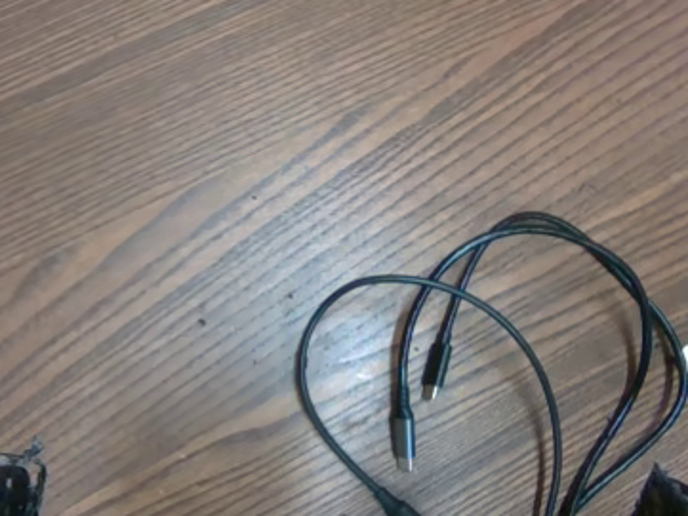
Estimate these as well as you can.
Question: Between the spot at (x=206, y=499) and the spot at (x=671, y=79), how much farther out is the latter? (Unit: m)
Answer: 0.079

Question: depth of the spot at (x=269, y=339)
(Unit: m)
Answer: 0.320

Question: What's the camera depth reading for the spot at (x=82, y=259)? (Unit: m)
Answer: 0.321

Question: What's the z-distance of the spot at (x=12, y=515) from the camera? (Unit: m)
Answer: 0.087

